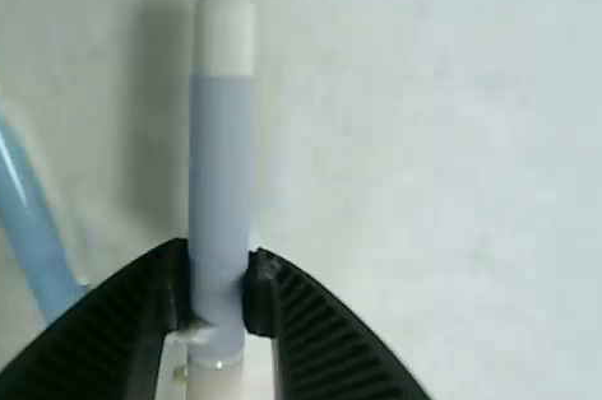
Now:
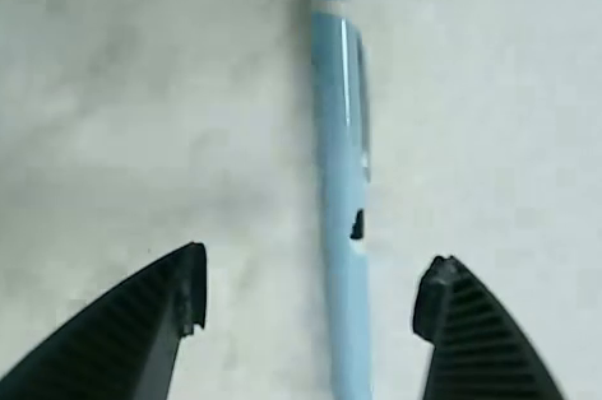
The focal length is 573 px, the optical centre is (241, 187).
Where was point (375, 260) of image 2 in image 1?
hidden
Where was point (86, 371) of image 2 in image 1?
on the gripper
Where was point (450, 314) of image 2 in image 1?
on the gripper
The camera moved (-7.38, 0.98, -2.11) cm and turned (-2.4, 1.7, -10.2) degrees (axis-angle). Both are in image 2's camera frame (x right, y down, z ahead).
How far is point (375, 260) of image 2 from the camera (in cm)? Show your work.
In image 1: hidden, so can't triangulate
Depth by eye ≈ 16.8 cm
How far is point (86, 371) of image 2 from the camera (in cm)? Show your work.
In image 1: it moves with the camera, so can't triangulate
Depth by eye ≈ 9.4 cm
